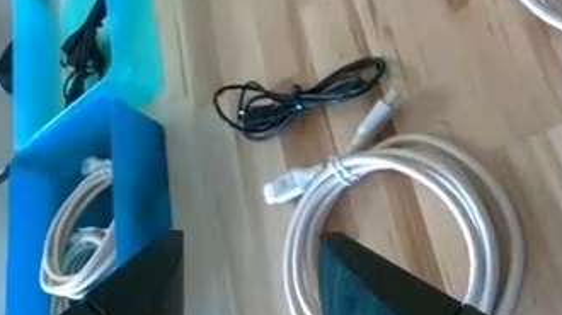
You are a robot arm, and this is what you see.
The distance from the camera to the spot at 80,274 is 17.5 in.
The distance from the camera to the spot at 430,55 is 14.7 in.
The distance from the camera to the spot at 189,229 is 18.7 in.
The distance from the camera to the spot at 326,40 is 16.9 in.
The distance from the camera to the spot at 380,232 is 14.5 in.
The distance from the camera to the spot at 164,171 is 19.9 in.
